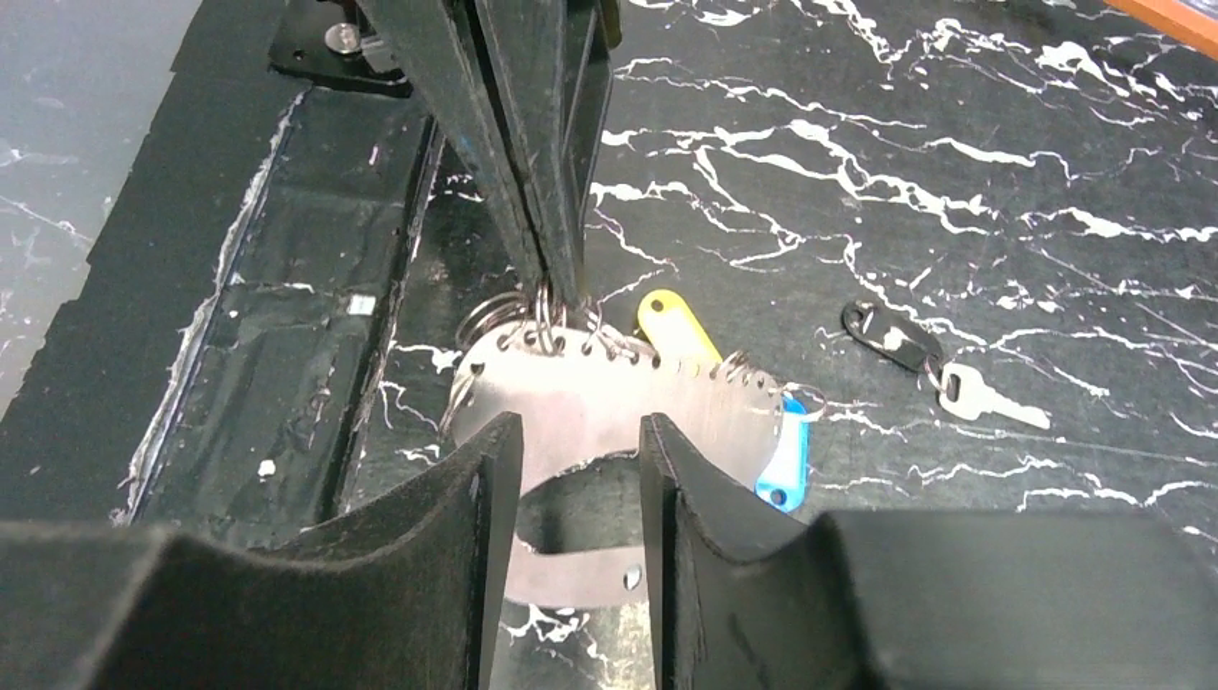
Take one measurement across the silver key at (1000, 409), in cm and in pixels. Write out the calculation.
Actual span: about 4.6 cm
Edge pixels: (941, 380), (1034, 426)
Span in pixels = sqrt((1034 - 941)^2 + (426 - 380)^2) = 104 px
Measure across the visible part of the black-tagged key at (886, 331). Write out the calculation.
Actual span: about 4.9 cm
Edge pixels: (844, 307), (940, 362)
Span in pixels = sqrt((940 - 844)^2 + (362 - 307)^2) = 111 px
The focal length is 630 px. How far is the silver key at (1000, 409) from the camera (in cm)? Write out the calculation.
Distance from the camera = focal length * actual span / span in pixels = 630 * 4.6 / 104 = 27.9 cm
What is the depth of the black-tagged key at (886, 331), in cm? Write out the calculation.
Distance from the camera = focal length * actual span / span in pixels = 630 * 4.9 / 111 = 27.8 cm
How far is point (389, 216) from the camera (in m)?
0.282
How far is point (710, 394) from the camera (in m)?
0.195
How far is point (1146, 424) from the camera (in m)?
0.285
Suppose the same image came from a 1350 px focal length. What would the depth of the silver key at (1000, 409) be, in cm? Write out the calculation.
Distance from the camera = focal length * actual span / span in pixels = 1350 * 4.6 / 104 = 59.7 cm
